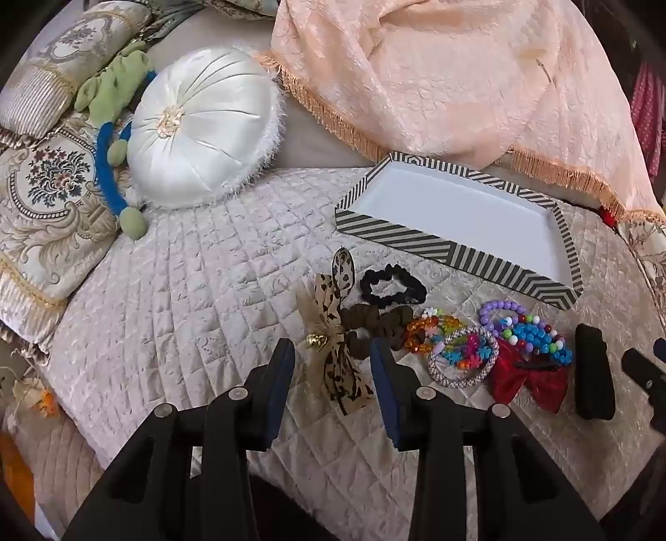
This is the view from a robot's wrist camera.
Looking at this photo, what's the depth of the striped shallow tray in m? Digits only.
0.261
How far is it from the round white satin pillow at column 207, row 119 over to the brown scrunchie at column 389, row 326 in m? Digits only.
0.447
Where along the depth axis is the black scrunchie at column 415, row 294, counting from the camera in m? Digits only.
0.239
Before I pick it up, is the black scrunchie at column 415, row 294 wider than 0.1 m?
no
